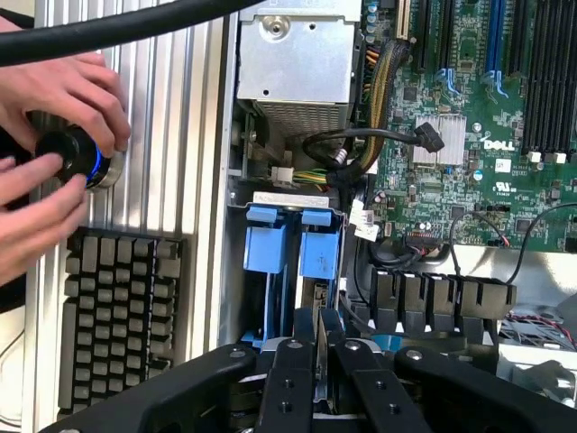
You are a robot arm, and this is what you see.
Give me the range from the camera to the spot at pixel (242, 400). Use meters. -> around 0.100 meters
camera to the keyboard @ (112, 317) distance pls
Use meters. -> around 0.363 meters
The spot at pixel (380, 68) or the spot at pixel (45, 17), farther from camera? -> the spot at pixel (45, 17)
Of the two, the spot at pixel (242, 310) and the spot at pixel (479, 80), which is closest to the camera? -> the spot at pixel (242, 310)
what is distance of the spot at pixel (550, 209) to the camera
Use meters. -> around 0.308 meters
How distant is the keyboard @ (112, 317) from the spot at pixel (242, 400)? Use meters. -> around 0.316 meters
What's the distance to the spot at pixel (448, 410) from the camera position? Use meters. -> around 0.093 meters
